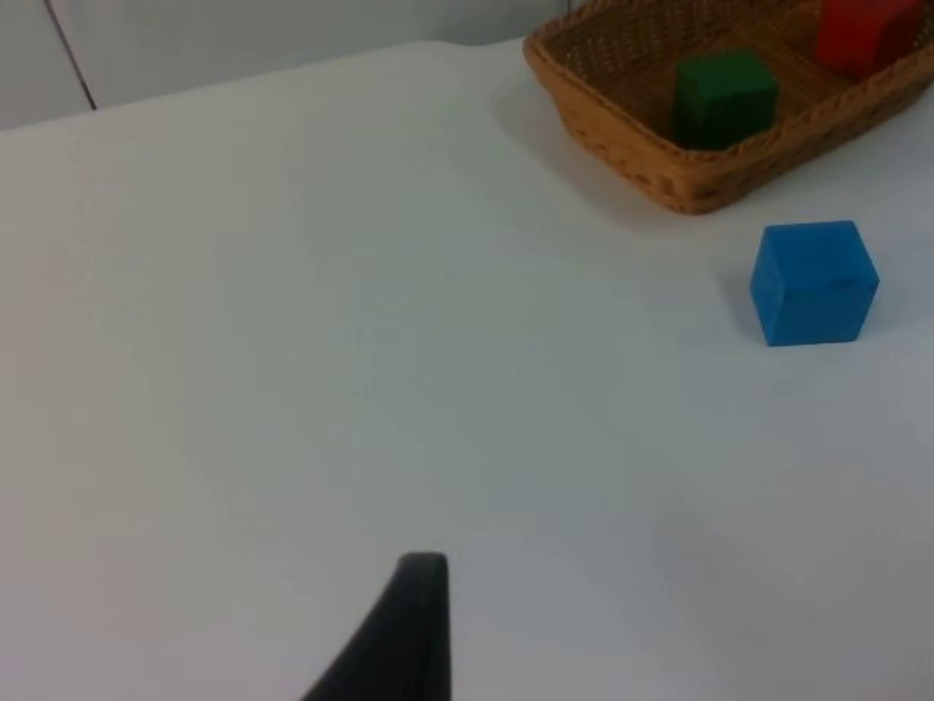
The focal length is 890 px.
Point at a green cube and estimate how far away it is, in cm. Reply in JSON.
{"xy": [724, 91], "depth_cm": 57.1}
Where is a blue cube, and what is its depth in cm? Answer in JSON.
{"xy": [815, 281], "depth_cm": 48.0}
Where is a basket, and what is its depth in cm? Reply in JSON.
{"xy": [604, 59], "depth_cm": 65.8}
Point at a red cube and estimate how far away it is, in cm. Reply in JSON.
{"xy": [864, 35], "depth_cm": 62.6}
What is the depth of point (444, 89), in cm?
70.3
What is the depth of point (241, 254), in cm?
59.3
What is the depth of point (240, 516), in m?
0.46
